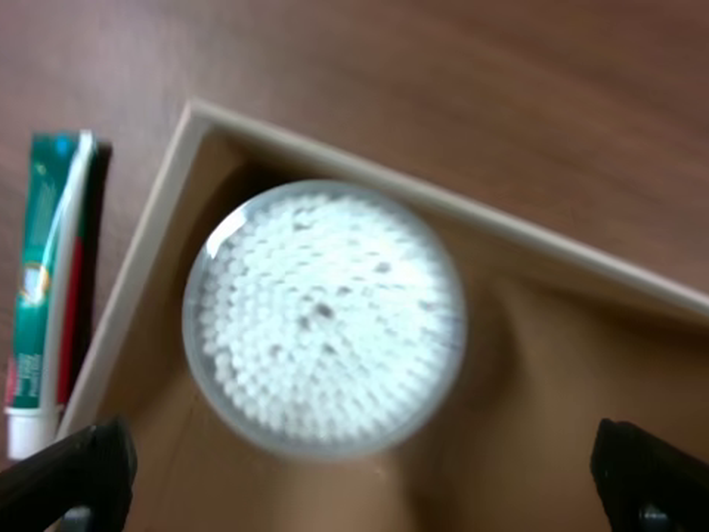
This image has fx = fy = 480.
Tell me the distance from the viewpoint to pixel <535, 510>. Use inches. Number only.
8.5
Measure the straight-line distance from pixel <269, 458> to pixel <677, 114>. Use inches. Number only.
9.8
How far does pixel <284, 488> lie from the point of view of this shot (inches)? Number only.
8.7
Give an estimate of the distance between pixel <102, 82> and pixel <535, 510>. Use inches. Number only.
11.2
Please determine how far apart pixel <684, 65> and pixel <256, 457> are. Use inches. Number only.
10.7
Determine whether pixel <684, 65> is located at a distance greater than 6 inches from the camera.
yes
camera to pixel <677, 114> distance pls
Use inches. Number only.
8.6
